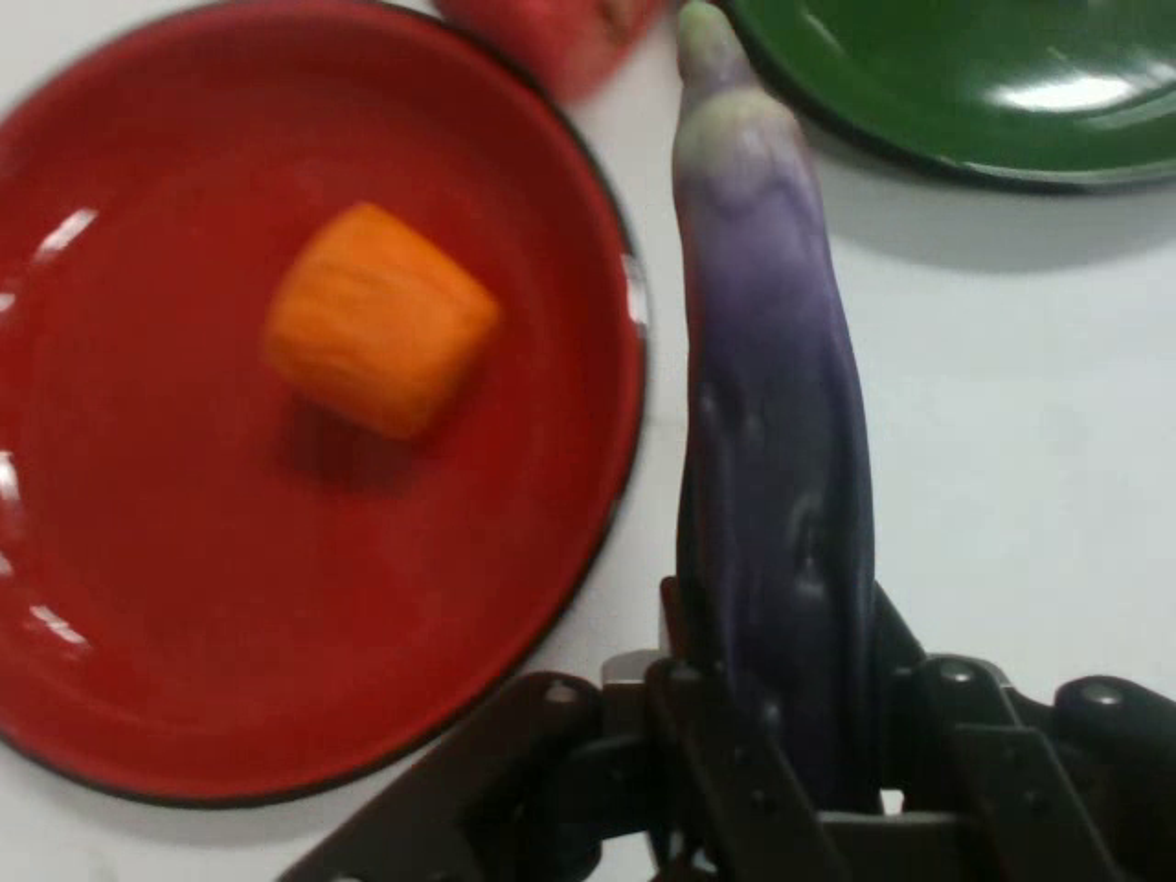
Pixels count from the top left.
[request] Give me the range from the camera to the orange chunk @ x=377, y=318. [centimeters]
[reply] Around 28.8 centimeters.
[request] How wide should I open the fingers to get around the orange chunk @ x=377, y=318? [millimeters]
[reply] Around 52 millimeters.
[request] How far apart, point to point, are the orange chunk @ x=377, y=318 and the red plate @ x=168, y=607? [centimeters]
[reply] Around 10.8 centimeters.
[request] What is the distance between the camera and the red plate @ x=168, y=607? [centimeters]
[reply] Around 32.0 centimeters.
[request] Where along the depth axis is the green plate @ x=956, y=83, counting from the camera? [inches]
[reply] Around 13.1 inches.
